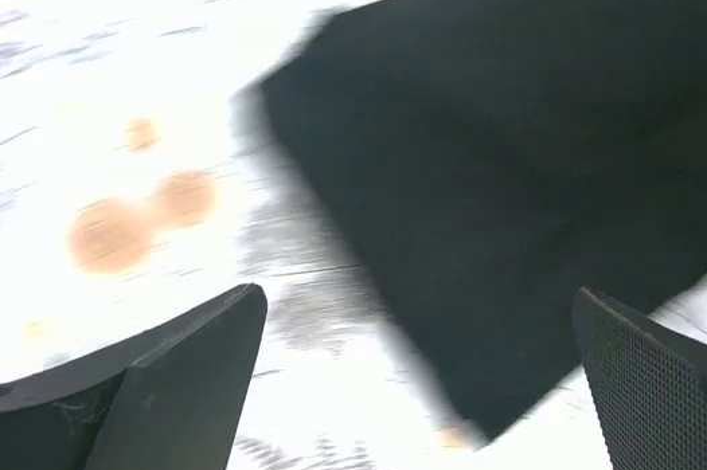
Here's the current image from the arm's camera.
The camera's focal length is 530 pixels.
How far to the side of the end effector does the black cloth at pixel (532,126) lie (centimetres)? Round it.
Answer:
Right: 6 centimetres
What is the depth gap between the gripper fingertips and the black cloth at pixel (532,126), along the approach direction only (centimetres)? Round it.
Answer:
Approximately 14 centimetres
